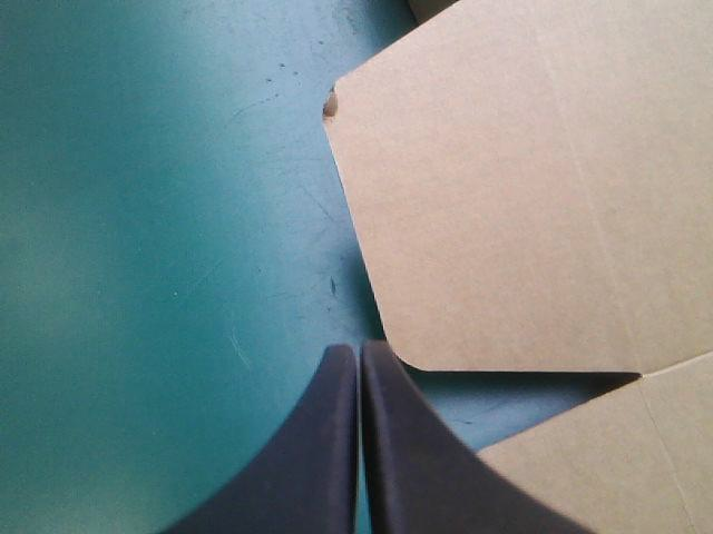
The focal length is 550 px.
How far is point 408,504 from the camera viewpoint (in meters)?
0.062

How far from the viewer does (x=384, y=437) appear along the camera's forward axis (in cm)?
7.9

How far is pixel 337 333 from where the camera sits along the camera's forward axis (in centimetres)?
22.9

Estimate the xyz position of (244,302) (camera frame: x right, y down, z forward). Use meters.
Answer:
(-0.045, 0.026, 0.233)

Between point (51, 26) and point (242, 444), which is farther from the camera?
point (51, 26)

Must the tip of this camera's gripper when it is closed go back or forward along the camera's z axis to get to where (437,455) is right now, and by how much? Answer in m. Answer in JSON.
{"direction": "back", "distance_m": 0.046}

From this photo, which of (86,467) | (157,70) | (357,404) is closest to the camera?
(357,404)

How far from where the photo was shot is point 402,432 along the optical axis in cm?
8.1

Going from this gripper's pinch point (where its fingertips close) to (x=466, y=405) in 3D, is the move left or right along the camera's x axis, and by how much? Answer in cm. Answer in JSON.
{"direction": "right", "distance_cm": 4.4}

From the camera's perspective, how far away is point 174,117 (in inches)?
10.60

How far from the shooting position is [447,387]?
0.222 metres

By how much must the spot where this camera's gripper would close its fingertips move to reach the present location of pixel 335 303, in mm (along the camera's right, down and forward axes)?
(-8, -4, 114)

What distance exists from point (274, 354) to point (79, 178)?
123 mm

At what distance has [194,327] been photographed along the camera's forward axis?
0.745 feet

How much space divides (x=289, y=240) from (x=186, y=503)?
0.110 metres

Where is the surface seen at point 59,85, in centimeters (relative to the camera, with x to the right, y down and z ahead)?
(-14.4, -7.7, 27.5)

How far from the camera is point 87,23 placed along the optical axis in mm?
292

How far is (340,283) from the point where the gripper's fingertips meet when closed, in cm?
11.9

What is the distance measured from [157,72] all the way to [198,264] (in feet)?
0.356

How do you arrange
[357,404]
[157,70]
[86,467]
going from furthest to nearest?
1. [157,70]
2. [86,467]
3. [357,404]

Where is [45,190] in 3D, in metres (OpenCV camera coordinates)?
(-0.138, -0.022, 0.251)

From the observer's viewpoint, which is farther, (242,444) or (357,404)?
(242,444)

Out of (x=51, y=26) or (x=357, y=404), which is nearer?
(x=357, y=404)

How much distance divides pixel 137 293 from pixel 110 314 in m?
0.013

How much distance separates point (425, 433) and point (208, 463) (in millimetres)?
152

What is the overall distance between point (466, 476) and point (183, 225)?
0.201 metres

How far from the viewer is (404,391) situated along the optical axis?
3.66 inches
